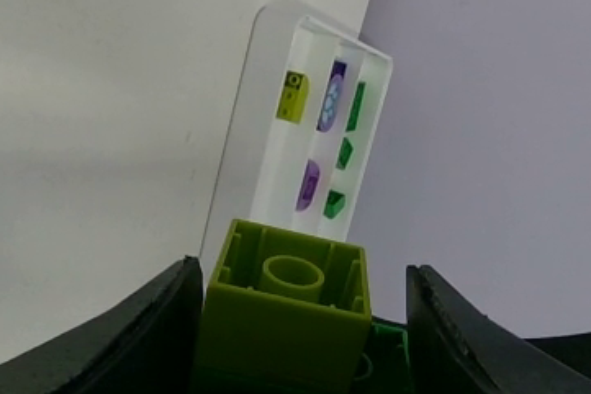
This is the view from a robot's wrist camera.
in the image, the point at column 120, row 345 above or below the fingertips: Below
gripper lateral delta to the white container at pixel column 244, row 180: Left by 7.4 centimetres
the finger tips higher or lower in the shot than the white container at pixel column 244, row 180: Lower
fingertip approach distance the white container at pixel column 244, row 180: 29.8 centimetres
